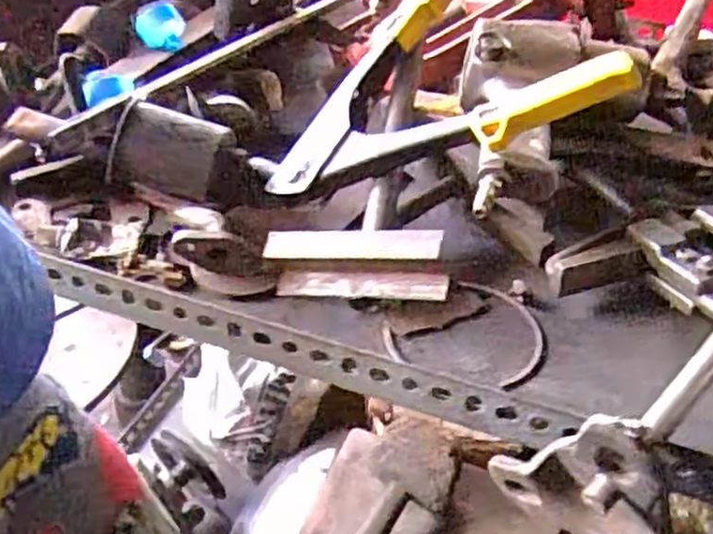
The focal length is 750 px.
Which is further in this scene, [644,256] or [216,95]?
[216,95]

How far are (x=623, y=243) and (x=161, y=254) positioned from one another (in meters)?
0.31

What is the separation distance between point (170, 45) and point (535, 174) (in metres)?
0.38

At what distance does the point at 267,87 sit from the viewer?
0.67 m

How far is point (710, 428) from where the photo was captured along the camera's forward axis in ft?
1.38

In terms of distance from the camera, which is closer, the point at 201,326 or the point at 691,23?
the point at 201,326

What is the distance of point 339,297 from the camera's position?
0.48 m

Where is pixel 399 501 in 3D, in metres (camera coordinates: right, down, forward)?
(0.043, 0.223, 0.729)

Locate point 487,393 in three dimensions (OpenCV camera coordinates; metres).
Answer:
(0.075, 0.071, 0.426)

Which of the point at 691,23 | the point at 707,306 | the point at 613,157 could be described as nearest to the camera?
the point at 707,306

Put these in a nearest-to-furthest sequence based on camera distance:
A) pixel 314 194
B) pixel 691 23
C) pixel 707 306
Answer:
1. pixel 707 306
2. pixel 314 194
3. pixel 691 23

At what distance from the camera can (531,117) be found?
45.1 centimetres

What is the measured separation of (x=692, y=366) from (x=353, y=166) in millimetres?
247

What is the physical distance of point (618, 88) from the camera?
43.0cm

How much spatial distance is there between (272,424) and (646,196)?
0.52 meters

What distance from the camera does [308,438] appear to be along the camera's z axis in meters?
0.94

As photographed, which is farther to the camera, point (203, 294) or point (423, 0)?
point (423, 0)

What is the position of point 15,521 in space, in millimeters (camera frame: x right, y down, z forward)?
(-136, 101, 318)

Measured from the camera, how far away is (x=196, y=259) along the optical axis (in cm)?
48.5

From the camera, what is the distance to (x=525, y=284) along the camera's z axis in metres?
0.48

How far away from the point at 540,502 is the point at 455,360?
93mm

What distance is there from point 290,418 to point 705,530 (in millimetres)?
467

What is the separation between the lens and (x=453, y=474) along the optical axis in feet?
2.39
